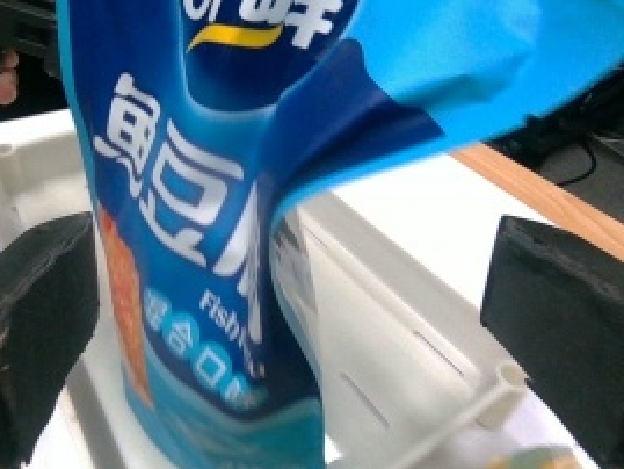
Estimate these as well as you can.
From where this photo was taken, how far away is the bag seen at column 214, row 231? Measure in millimetres. No need to be exact. Digits only. Answer: 139
the depth at the spot at pixel column 567, row 370? Measure in millimetres. No need to be exact. Digits only. Answer: 84
The spot at pixel column 469, row 291 is how far from the camera? Measure in millimetres. No need to be exact. Digits only. Answer: 342
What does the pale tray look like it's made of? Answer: It looks like it's made of plastic.
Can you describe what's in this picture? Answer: A blue snack package with white Chinese characters stands in a whitish tray between two dark gripper fingers, with a white surface and a wood-coloured edge behind it.
What's the depth of the spot at pixel column 200, row 237 in this frame? Measure in millimetres. No need to be exact. Digits only. Answer: 143
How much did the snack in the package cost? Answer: I can't tell the price from this photo.
